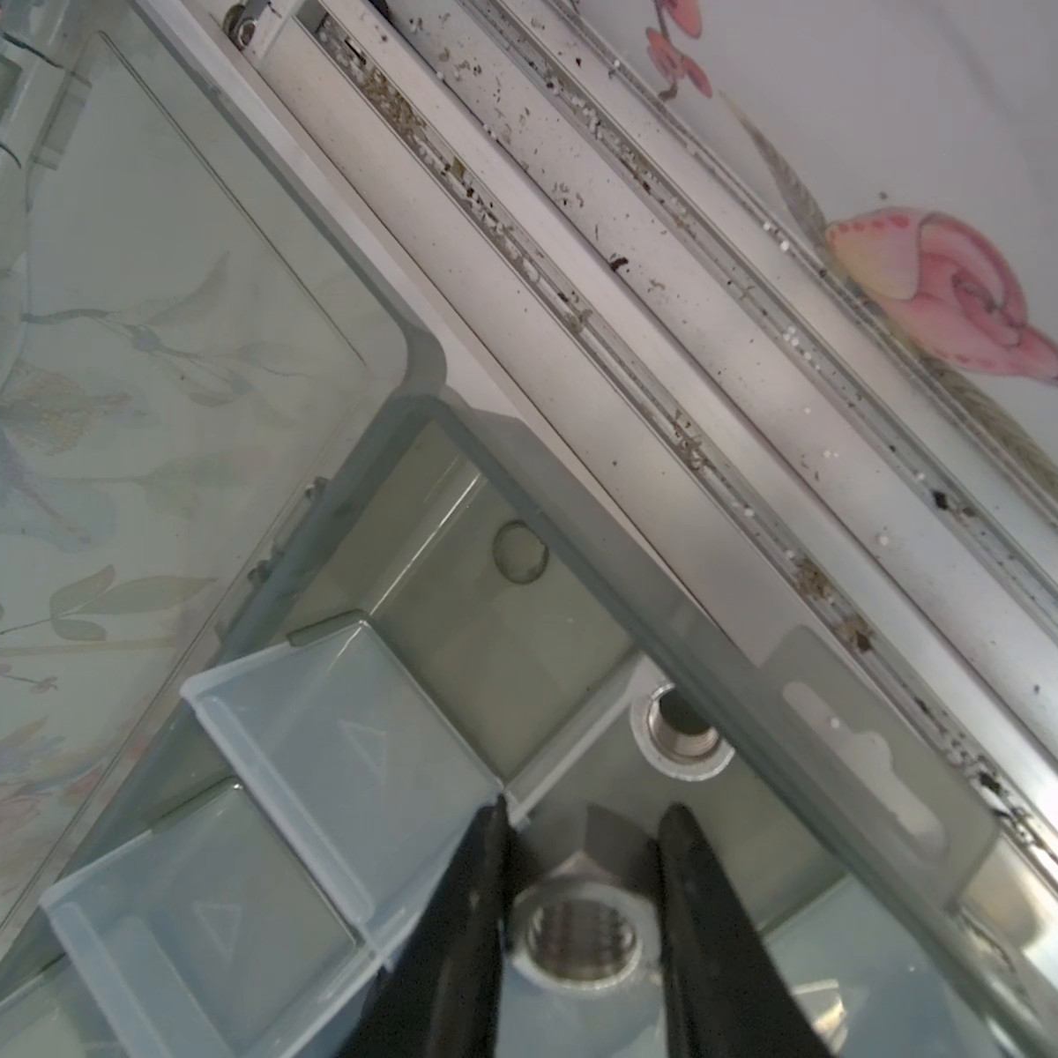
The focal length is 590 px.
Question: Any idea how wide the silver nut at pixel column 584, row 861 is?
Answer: 19 mm

